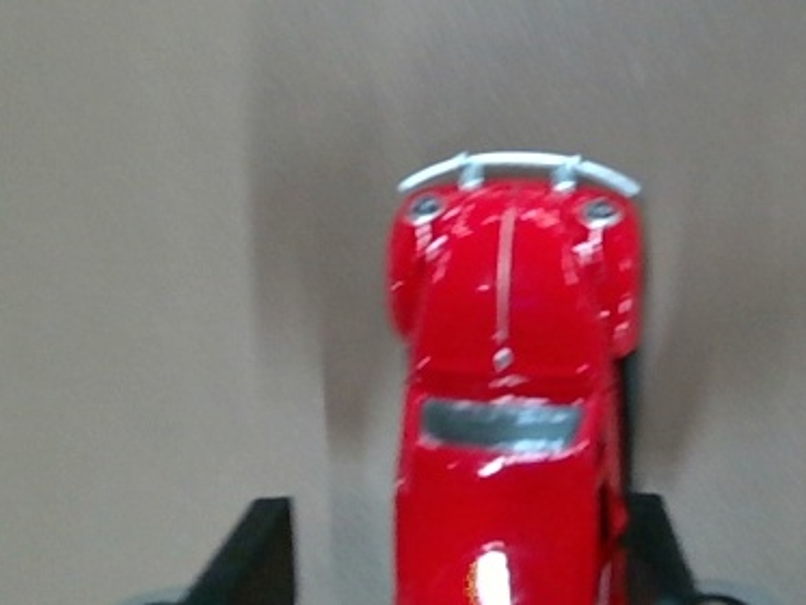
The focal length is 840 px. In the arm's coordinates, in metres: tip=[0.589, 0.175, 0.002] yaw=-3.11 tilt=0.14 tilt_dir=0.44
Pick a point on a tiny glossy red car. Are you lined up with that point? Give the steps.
Tiny glossy red car: pixel (506, 446)
Spot straight below the gripper: (459, 533)
Gap right in the image ≈ 0.014 m
Gap up in the image ≈ 0.032 m
Image right, in the arm's axes = (cos(yaw), sin(yaw)) = (cos(-3.11), sin(-3.11)) = (-1.000, -0.032)
Image up, in the arm's axes = (-sin(yaw), cos(yaw)) = (0.032, -1.000)
Move = gap right × image right + gap up × image up = 0.014 × (-1.000, -0.032) + 0.032 × (0.032, -1.000) = (-0.013, -0.032) m
Target = tip + move = (0.589, 0.175) + (-0.013, -0.032) = (0.576, 0.143) m
Length of the move = √((-0.013)² + (-0.032)²) = 0.035 m
Lined up (within 0.02 m)? 0.035 ≥ 0.02, so no
